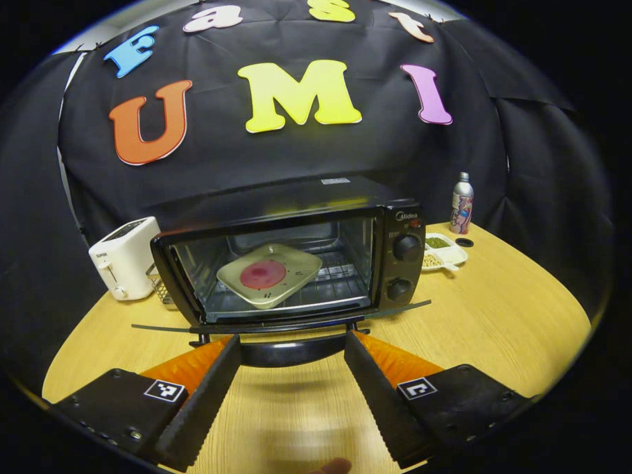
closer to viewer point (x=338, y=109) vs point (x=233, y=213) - point (x=233, y=213)
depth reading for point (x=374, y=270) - 10.2 in
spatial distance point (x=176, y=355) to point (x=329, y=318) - 9.5 in
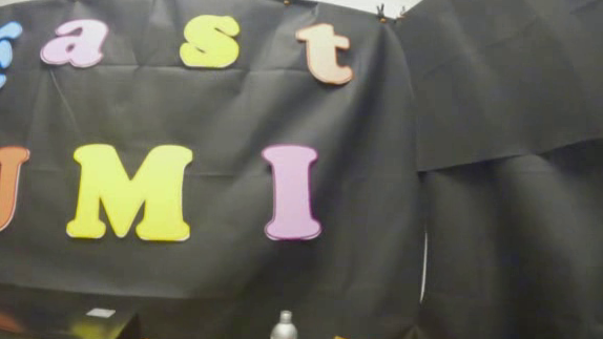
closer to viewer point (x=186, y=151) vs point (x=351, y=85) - point (x=186, y=151)
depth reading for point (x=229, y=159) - 37.0 in
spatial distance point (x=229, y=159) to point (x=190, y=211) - 7.9 in
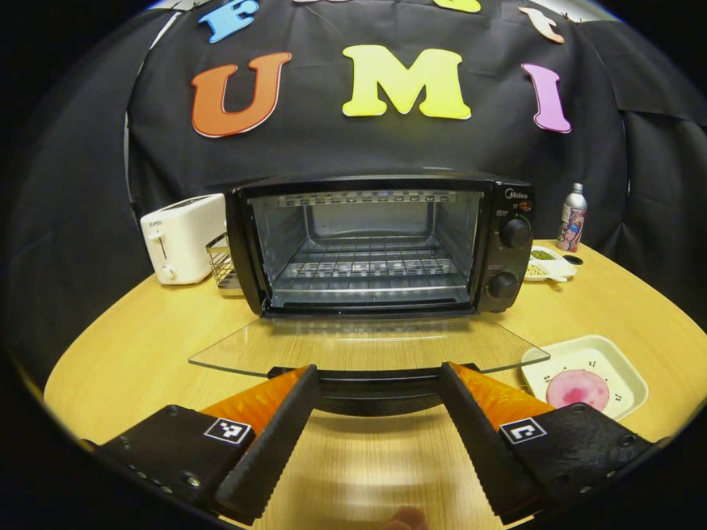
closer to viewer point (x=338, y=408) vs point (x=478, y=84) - point (x=338, y=408)
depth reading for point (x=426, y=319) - 12.2 in
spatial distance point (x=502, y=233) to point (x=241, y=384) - 12.6 in
